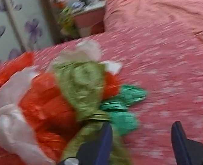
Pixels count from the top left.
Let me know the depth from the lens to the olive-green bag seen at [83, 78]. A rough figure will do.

~23 cm

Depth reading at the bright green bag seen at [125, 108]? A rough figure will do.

~21 cm

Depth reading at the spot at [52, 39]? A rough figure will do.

~244 cm

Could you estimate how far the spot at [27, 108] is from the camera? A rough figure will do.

~22 cm

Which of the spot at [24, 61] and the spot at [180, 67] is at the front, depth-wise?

The spot at [180, 67]

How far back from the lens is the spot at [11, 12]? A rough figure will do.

~157 cm

